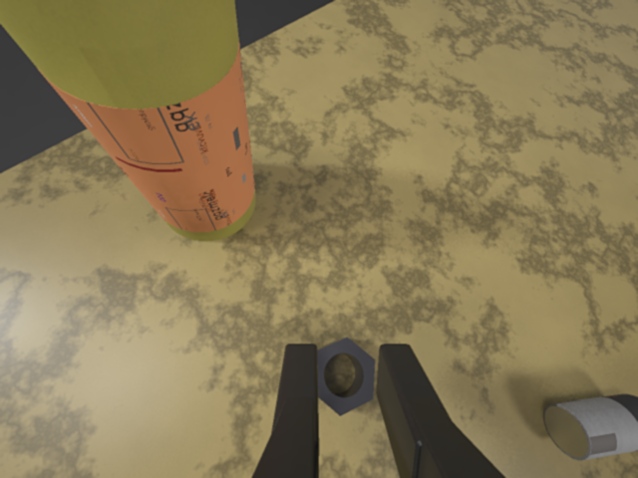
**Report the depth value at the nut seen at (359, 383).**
15.1 centimeters

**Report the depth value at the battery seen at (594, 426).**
14.8 centimeters

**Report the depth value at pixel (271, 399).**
15.3 centimeters

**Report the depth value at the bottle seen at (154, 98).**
7.9 centimeters

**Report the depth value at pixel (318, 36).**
26.1 centimeters

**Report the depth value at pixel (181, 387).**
14.9 centimeters

